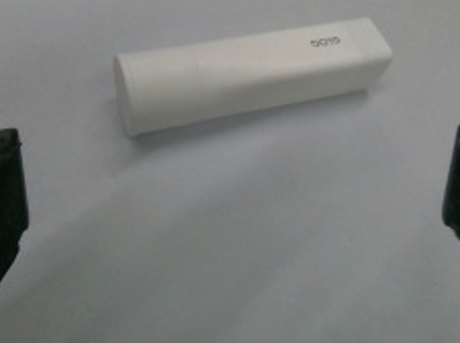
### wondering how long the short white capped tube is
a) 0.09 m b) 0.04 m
a

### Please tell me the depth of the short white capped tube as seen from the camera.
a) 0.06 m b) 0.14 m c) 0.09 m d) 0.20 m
b

